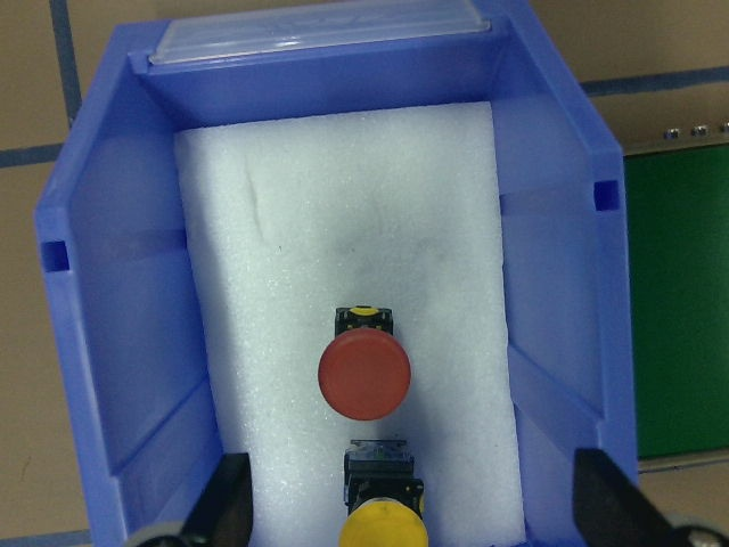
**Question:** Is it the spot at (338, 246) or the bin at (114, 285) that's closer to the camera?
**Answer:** bin at (114, 285)

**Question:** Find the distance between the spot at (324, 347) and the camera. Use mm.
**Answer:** 292

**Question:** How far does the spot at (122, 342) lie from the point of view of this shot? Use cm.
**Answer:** 20.9

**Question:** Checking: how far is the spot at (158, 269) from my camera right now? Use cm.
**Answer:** 25.1

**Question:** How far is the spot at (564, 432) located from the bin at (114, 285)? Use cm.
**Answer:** 19.8

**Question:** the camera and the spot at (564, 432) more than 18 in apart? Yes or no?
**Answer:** No.

